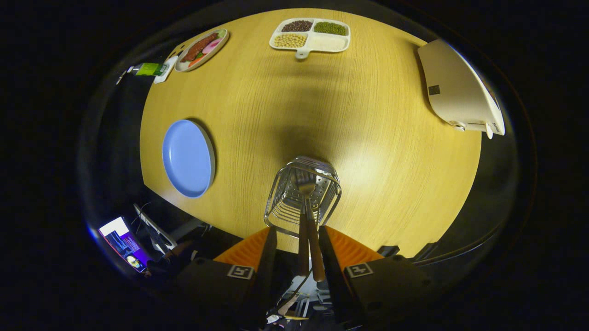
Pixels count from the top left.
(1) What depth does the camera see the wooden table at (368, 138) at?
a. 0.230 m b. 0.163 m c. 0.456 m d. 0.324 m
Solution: a
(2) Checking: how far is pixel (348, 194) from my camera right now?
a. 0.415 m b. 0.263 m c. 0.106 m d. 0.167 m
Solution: b
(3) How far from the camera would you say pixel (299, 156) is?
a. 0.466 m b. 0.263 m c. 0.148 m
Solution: b
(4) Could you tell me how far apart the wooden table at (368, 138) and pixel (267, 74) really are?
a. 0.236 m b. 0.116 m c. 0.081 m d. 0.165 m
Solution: a
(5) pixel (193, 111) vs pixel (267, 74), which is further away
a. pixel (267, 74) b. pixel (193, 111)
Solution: b
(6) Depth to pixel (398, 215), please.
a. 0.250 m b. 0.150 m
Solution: a
